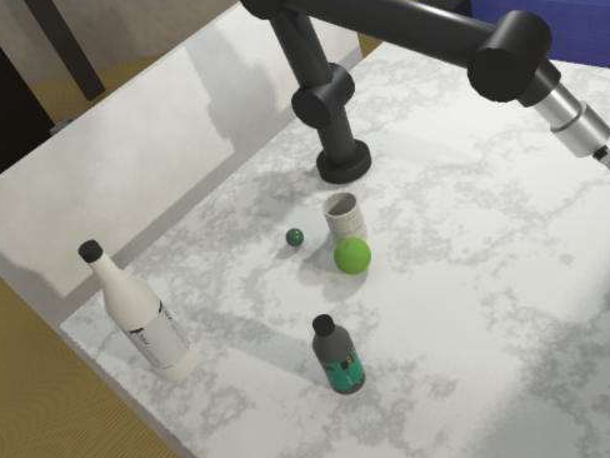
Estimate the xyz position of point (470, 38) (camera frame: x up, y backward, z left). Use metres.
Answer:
(0.270, -0.862, -0.235)

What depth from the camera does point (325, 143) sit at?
4.039 feet

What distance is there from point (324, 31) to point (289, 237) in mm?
761

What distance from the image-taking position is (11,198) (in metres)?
1.21

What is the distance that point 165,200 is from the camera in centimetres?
147.2

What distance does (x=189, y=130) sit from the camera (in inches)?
57.32

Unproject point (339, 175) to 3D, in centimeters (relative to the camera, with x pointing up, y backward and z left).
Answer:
(11.0, -124.9, -7.1)

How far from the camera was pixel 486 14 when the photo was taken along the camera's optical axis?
2255 millimetres

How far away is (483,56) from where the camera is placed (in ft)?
2.75

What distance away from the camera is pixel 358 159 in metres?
1.25

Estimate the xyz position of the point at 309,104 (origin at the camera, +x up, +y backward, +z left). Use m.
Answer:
(0.236, -1.151, -0.008)

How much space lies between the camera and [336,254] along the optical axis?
3.459ft

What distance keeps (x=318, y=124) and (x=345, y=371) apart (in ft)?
1.69

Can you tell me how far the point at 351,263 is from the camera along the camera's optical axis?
1.04 metres

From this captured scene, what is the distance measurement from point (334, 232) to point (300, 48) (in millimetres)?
336
